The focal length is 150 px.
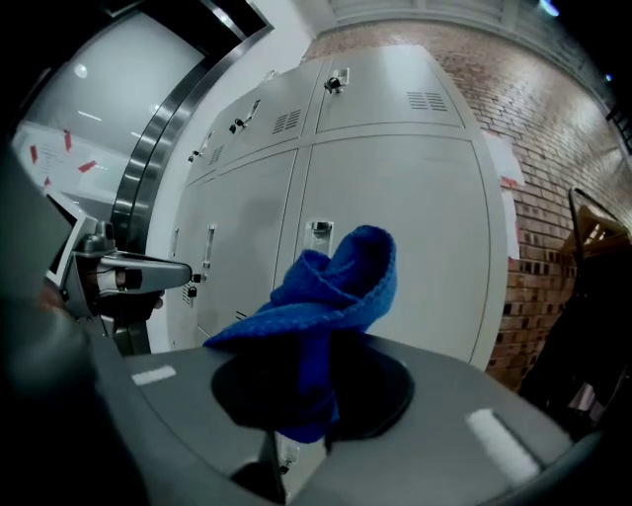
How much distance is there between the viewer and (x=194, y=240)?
367 millimetres

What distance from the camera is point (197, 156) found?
1.636ft

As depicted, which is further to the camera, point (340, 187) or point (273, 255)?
point (273, 255)

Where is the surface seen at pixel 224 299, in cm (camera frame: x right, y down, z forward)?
(-19.3, 9.9, 27.6)

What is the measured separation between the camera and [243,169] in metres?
0.310

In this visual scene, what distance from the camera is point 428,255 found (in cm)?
15.0

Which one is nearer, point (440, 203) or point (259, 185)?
point (440, 203)

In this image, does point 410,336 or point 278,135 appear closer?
point 410,336

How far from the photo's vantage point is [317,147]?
0.759 feet

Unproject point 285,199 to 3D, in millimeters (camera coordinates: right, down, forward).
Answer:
(-52, -90, 241)

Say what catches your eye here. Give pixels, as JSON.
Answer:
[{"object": "bright panel", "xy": [118, 109]}]

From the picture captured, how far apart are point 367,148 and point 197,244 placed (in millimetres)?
460

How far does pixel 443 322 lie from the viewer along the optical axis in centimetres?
13.1

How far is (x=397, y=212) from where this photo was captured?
0.556 feet

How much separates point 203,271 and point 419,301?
0.439 metres

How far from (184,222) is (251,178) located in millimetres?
361

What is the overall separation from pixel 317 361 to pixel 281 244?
0.181 metres

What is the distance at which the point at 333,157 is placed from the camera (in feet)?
0.710
